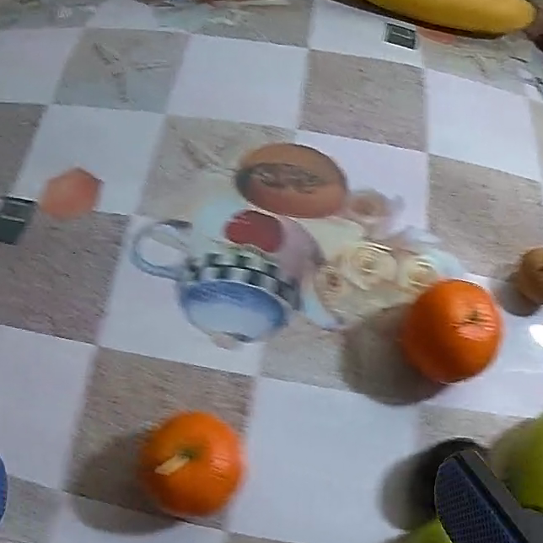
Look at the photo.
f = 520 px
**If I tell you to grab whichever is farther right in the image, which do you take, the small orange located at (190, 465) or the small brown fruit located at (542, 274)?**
the small brown fruit

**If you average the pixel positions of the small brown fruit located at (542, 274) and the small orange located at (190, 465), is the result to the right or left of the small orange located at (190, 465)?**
right

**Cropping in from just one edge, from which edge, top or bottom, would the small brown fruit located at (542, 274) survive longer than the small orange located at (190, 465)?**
bottom

